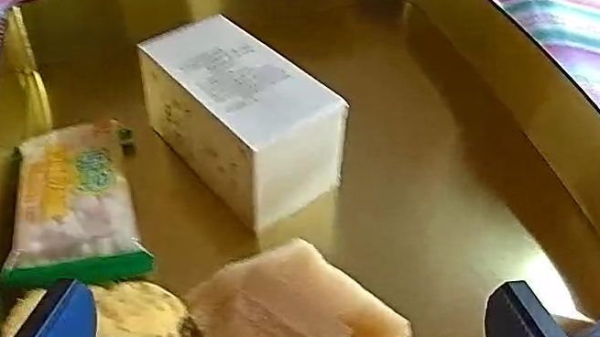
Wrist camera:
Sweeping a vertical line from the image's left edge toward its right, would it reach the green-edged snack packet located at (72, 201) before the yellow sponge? yes
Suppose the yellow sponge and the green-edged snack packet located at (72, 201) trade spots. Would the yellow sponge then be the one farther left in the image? yes
